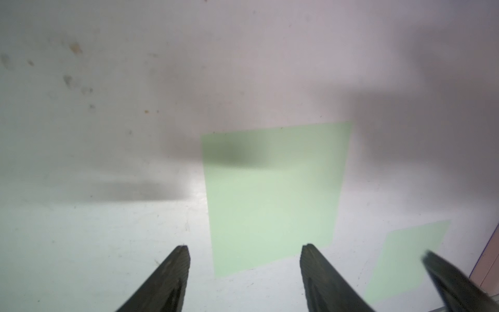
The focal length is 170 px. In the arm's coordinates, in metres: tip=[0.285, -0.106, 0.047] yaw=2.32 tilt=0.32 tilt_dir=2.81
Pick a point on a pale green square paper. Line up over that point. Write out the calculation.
Pale green square paper: at (274, 171)
Going straight down, the gripper lands at: (231, 207)
Error right in the image ≈ 0.033 m
Error up in the image ≈ 0.024 m
Image right, in the arm's axes = (cos(yaw), sin(yaw)) = (cos(2.32), sin(2.32)) = (-0.681, 0.732)
Image up, in the arm's axes = (-sin(yaw), cos(yaw)) = (-0.732, -0.681)
Move = error right · image right + error up · image up = 0.033 · (-0.681, 0.732) + 0.024 · (-0.732, -0.681) = (-0.040, 0.008) m
New position = tip + move = (0.285, -0.106) + (-0.040, 0.008) = (0.245, -0.098) m
Length of the move = √((-0.040)² + 0.008²) = 0.041 m
Lined up to begin with (within 0.02 m)? 0.041 ≥ 0.02, so no
